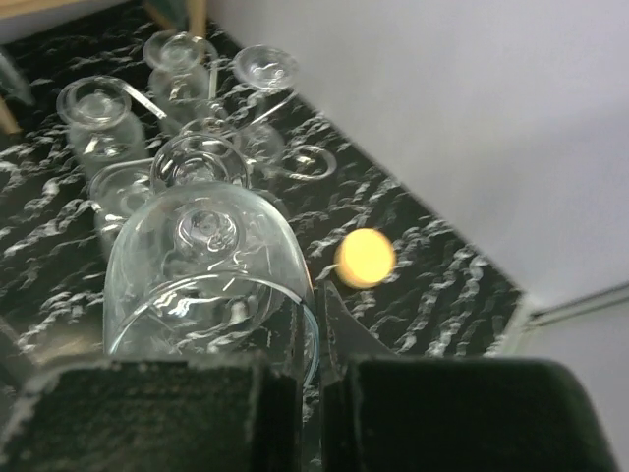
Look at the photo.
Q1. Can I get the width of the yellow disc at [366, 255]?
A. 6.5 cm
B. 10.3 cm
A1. B

